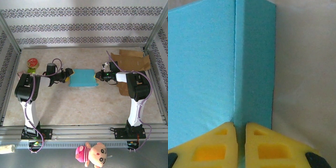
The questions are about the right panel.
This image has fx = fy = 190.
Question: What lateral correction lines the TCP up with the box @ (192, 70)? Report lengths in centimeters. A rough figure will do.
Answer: left by 3 centimeters

